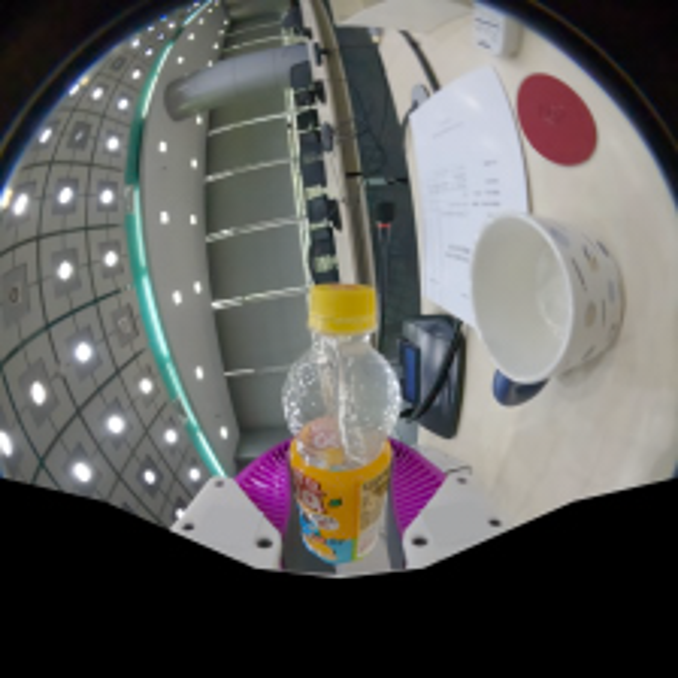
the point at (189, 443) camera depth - 10 ft
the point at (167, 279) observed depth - 10 ft
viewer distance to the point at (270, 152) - 14 ft
